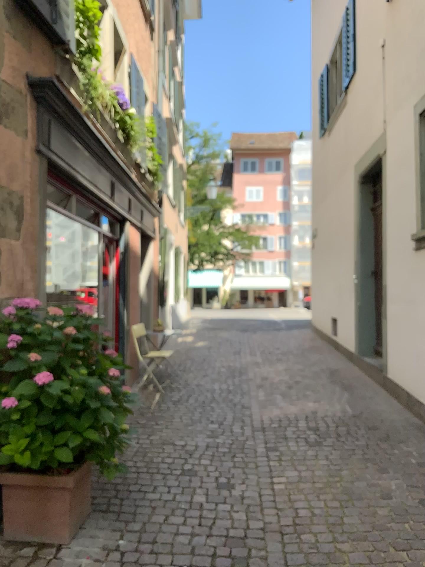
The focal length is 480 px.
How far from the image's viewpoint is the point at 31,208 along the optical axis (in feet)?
9.71

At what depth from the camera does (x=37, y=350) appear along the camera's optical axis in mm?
2598

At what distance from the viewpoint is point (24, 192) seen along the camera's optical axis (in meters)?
2.93

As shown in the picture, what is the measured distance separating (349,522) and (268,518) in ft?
1.59

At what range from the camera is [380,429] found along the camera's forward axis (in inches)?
174

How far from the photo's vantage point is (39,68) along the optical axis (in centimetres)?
331

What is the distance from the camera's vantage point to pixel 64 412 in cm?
257

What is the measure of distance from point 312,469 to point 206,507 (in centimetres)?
96

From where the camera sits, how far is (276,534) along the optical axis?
2764 mm

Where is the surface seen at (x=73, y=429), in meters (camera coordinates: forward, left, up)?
(2.55, 0.75, -0.79)

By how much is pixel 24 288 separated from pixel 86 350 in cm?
54

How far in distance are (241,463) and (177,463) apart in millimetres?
501

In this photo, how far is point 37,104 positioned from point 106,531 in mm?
2669

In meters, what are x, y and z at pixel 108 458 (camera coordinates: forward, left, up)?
(2.70, 0.59, -1.00)

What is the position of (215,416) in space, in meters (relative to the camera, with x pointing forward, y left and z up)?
(4.92, -0.01, -1.38)

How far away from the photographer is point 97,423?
2.68 m

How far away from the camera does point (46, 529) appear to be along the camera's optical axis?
103 inches
